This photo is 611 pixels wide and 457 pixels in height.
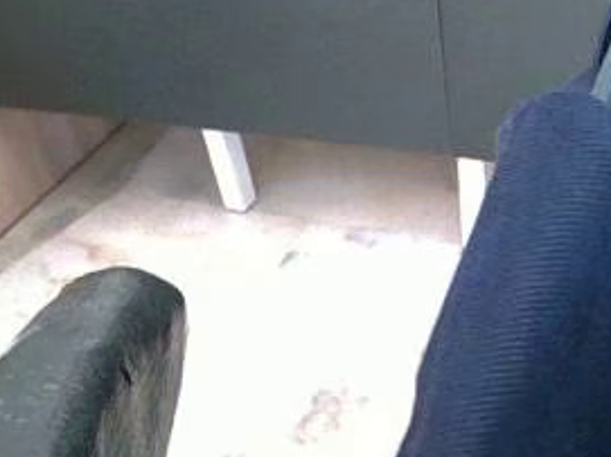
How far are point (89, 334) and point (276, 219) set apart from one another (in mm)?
1224

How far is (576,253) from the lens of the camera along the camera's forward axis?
150 mm

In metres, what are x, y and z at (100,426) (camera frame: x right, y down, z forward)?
(-0.016, 0.015, 0.071)

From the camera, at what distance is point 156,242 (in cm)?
131.4

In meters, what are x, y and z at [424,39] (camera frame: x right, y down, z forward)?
(0.125, -0.197, 0.948)

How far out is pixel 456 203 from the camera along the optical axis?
1.25m

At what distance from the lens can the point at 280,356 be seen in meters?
1.09

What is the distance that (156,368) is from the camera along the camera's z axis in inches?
3.51

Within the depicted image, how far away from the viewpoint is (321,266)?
3.951 feet

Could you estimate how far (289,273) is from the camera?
1204 millimetres

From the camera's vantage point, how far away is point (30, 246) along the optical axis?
1.36 m

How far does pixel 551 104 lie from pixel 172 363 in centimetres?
10.3

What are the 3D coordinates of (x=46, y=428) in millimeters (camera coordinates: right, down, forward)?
(-19, 15, 67)

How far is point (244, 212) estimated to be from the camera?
4.378ft
